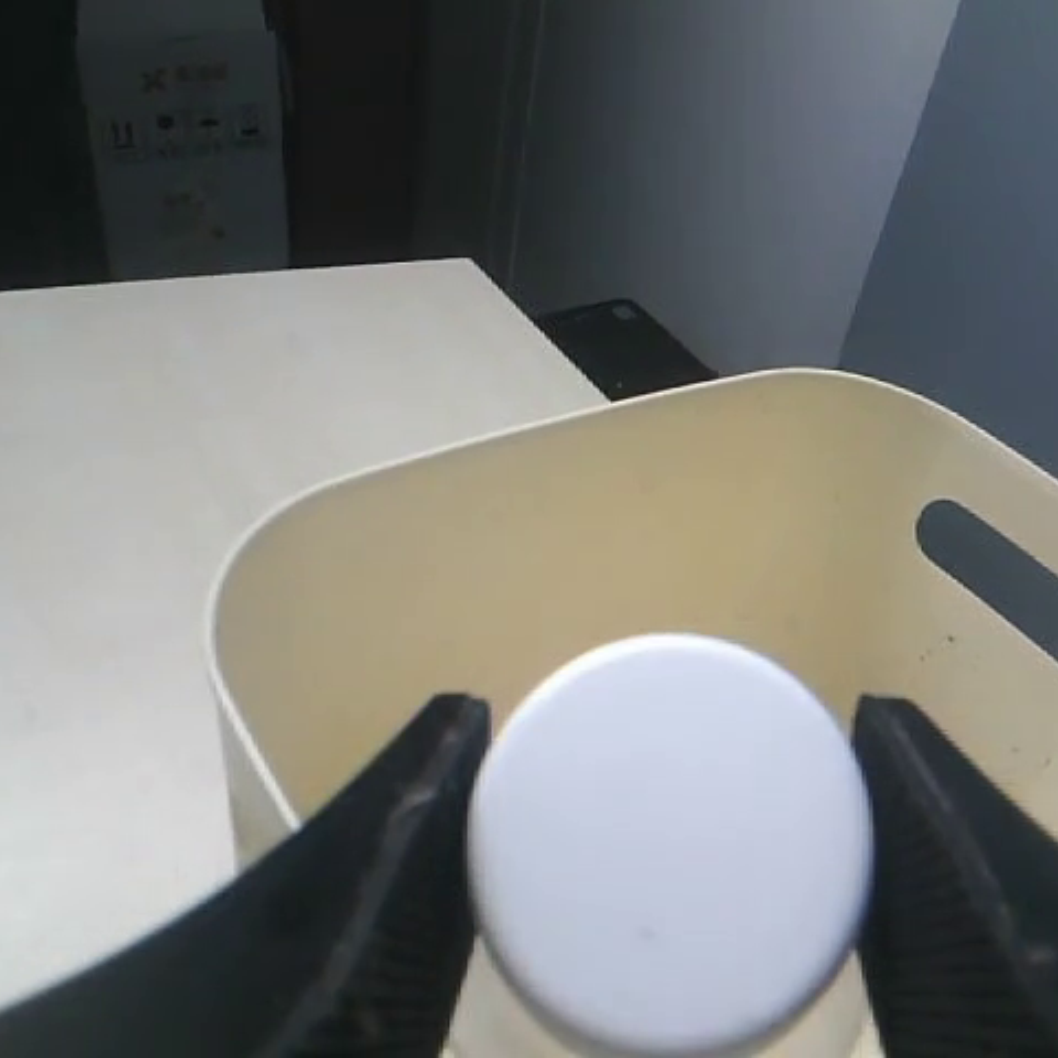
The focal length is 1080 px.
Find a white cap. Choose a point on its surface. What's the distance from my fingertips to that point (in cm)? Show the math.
Where the fingertips would meet: pixel (675, 770), depth ≈ 12.0 cm
White cap: pixel (666, 838), depth ≈ 9.2 cm
Ahead = object depth − fingertip depth = 9.2 − 12.0 = -2.8 cm
Right of the fingertips ≈ -0.1 cm
Down from the fingertips ≈ -0.2 cm
Straight-line distance = √(ahead² + right² + down²) = √((-2.8)² + (-0.1)² + (-0.2)²) = 2.8 cm
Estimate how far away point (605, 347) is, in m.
1.02
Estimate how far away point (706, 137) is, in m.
1.01
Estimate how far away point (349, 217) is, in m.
1.61
